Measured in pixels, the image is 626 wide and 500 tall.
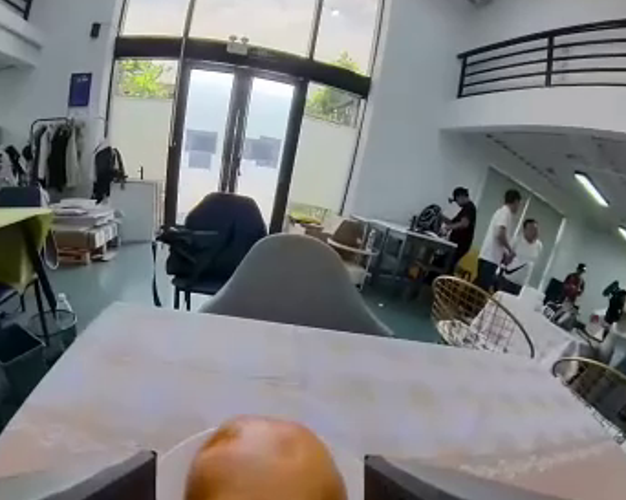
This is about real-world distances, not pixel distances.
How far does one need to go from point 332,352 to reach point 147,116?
13.817ft

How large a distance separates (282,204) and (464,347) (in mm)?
3391

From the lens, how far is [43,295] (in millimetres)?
946

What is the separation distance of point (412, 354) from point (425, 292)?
3.688 metres

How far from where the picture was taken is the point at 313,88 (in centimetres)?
391.5

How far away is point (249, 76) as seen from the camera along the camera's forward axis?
3595 millimetres

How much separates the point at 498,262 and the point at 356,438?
11.939 feet

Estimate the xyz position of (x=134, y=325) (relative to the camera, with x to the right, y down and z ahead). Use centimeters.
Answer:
(-18.4, 7.1, 24.0)

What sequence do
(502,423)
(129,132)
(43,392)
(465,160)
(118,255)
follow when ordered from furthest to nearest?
(465,160) > (129,132) > (118,255) > (502,423) > (43,392)

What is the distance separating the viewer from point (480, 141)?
4.512 metres

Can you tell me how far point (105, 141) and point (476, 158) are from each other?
543.3 centimetres

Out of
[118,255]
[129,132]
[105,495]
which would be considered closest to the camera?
[105,495]

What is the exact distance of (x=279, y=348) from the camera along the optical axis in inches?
10.62

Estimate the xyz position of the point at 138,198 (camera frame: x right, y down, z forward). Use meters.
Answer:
(-2.102, -0.731, 3.056)

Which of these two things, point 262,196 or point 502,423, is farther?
point 262,196

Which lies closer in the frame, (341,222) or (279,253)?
(279,253)

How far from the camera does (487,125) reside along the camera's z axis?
3.474 meters

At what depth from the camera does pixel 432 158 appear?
14.250 feet

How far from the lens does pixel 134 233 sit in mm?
3102

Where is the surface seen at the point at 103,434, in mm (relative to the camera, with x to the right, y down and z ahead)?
(-132, 112, 116)

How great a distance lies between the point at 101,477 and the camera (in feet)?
0.147

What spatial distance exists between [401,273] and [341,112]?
2.484m

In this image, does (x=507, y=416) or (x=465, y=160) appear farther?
(x=465, y=160)
